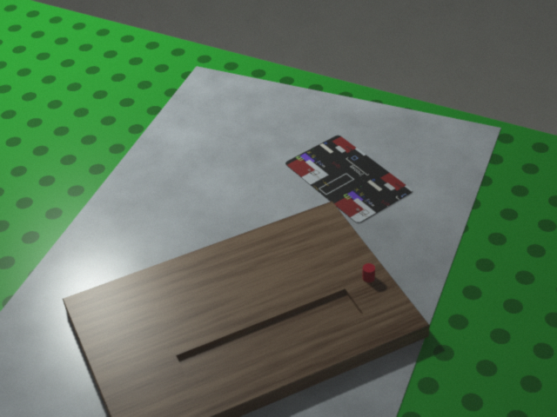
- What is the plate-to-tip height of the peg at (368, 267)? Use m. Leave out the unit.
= 0.010
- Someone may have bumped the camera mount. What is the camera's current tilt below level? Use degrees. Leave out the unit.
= 43
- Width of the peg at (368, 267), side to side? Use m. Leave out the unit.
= 0.008
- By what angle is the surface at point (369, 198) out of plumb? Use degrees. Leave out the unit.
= 90
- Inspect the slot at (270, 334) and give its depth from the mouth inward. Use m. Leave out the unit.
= 0.003
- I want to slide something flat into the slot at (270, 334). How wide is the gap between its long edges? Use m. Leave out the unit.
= 0.023
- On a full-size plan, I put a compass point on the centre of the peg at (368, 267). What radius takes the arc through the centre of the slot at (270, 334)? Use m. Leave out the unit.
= 0.077
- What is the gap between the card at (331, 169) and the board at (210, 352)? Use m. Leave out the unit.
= 0.006
